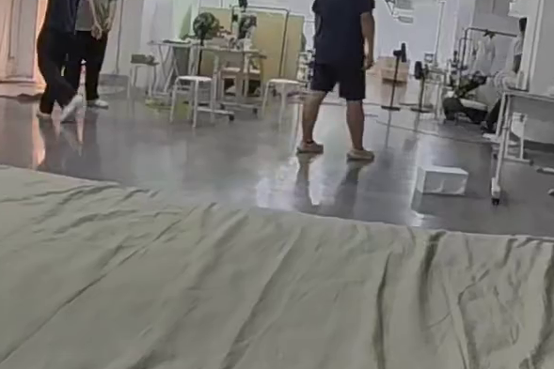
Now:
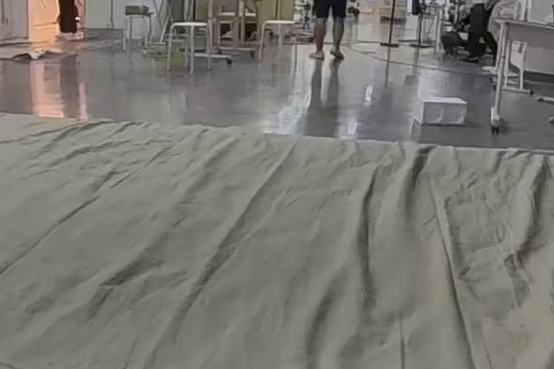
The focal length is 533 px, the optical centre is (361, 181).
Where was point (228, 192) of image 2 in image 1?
[239, 277]
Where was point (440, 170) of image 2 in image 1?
[451, 260]
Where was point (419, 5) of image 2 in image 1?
[421, 68]
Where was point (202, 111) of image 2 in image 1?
[202, 166]
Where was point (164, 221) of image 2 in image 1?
[175, 308]
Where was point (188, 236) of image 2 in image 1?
[201, 327]
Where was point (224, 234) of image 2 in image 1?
[237, 327]
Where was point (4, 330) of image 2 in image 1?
out of view
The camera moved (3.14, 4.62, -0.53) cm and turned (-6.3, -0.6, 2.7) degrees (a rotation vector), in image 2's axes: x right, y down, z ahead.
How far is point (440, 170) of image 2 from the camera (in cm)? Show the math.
Same point in image 1: (451, 260)
Lens distortion: small
With the camera's turn undone = (451, 260) rotated by (6.3, 0.6, -2.7) degrees = (458, 197)
Shift in y = 197 - 170 = 27 px
Pixels from centre = 197 - 181 = 16 px
Depth = (focal length × move down - pixels from centre × move ahead) / shift = (533 × 4.62 - 16 × (-0.53)) / 27 = (2462.46 - (-8.48)) / 27 = 2470.94 / 27 = 91.5 cm
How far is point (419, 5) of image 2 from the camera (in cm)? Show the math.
Same point in image 1: (421, 68)
Lens distortion: too large to triangulate
Estimated depth ≈ 702.7 cm
